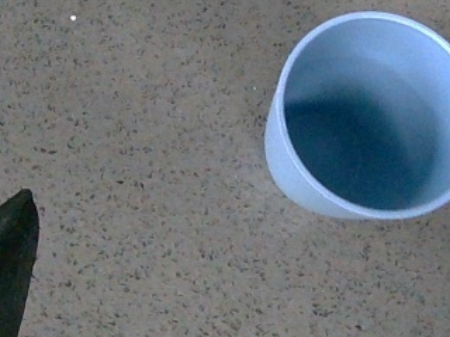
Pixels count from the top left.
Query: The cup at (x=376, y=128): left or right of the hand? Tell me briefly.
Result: Right, as far as I can tell.
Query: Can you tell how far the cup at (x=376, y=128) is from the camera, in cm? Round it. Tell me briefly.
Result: 29 cm.
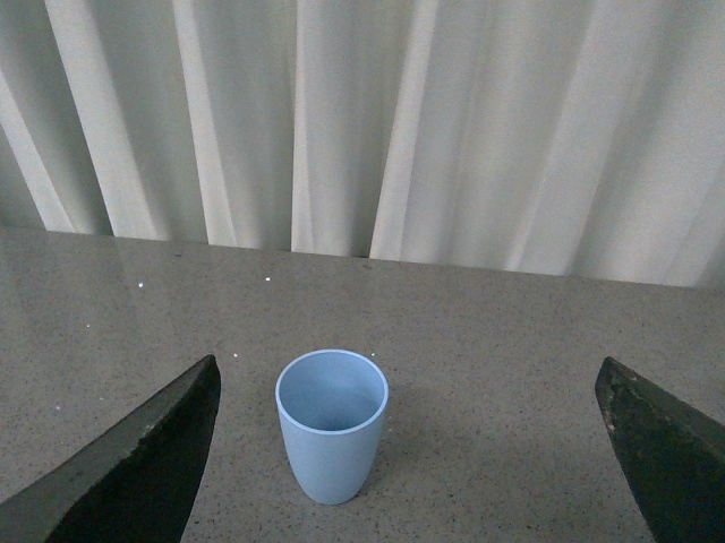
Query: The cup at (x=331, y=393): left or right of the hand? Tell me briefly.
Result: Left, as far as I can tell.
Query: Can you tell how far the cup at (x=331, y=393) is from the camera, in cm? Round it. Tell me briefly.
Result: 37 cm.
